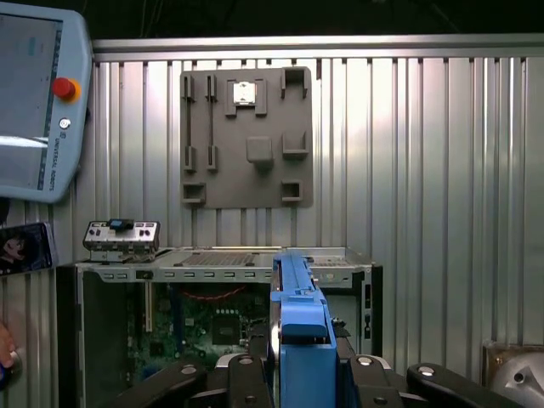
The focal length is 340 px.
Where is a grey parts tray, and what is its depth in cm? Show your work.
Location: (246, 119)
Endpoints: (245, 70), (247, 207)
Apparent span = sqrt((247 - 245)^2 + (207 - 70)^2) = 137 px
True span: about 21.5 cm
Distance = focal length * true span / apparent span = 340 * 21.5 / 137 = 53.4 cm
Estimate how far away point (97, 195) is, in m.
0.542
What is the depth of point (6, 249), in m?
0.536
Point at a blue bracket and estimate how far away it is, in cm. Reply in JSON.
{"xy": [308, 342], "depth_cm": 13.0}
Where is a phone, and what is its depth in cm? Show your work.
Location: (27, 246)
Endpoints: (22, 226), (29, 271)
Apparent span = sqrt((29 - 22)^2 + (271 - 226)^2) = 46 px
True span: about 7.4 cm
Distance = focal length * true span / apparent span = 340 * 7.4 / 46 = 54.7 cm
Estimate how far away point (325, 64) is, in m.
0.531
